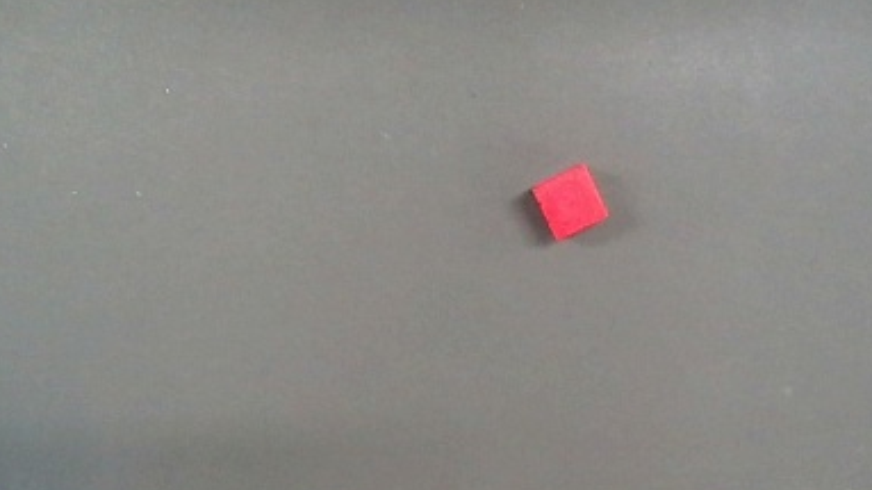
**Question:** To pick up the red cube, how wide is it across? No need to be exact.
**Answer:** 4 cm.

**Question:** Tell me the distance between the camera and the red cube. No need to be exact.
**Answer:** 54 cm.

